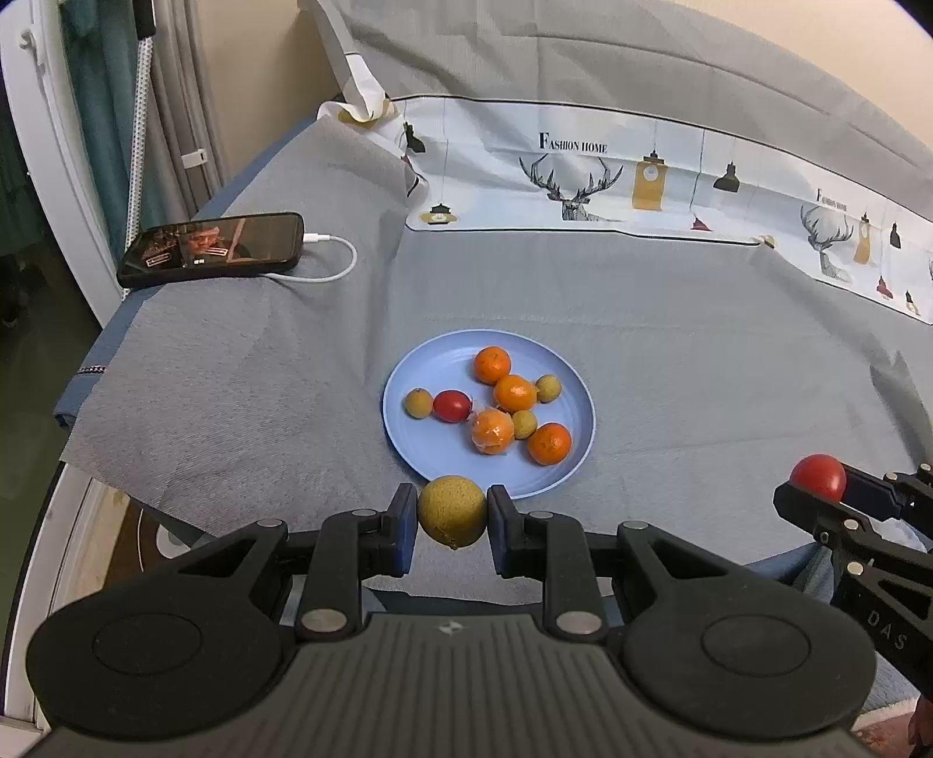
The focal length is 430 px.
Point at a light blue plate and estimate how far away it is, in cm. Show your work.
Position in the image: (432, 455)
Edge pixels: (385, 388), (594, 434)
Size in the image = √((594 − 385)² + (434 − 388)²) = 214 px
Physical size ≈ 20.0 cm
Distance from the camera = focal length × physical size ÷ size in the image = 430 × 20.0 ÷ 214 = 40.2 cm
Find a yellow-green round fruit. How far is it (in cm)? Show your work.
Position in the image: (452, 511)
Edge pixels: (452, 476), (452, 548)
Size in the image = 548 − 476 = 72 px
Physical size ≈ 2.4 cm
Distance from the camera = focal length × physical size ÷ size in the image = 430 × 2.4 ÷ 72 = 14.3 cm
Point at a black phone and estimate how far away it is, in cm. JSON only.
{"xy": [213, 248], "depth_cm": 30.2}
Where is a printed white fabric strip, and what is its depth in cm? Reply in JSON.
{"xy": [642, 181], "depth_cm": 68.4}
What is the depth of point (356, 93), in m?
0.477
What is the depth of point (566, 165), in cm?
67.5
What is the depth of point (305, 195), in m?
0.395
